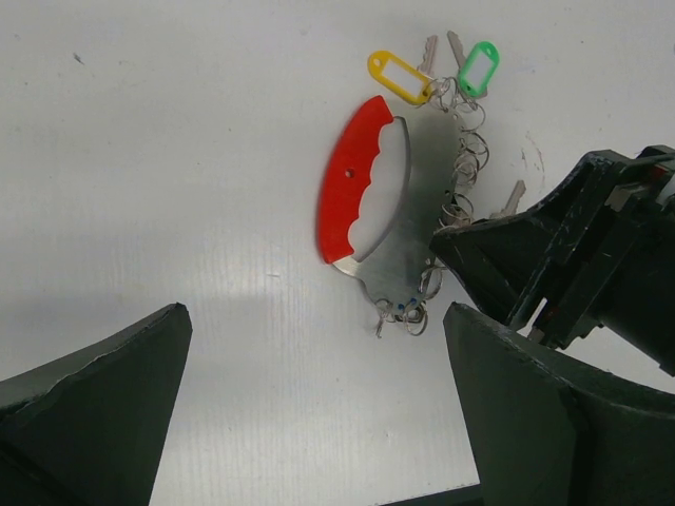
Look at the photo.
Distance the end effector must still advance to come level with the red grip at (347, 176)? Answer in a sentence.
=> The axial distance from the jaws to the red grip at (347, 176) is 148 millimetres.
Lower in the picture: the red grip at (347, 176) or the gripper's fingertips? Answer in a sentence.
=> In the picture, the gripper's fingertips appear lower than the red grip at (347, 176).
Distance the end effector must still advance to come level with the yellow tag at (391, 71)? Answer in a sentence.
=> The axial distance from the jaws to the yellow tag at (391, 71) is 216 millimetres.
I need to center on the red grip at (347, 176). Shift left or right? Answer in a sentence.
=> With respect to the fingers, the red grip at (347, 176) is located on the right.
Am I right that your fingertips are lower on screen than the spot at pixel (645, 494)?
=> No.
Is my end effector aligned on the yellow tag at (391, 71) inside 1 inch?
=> no
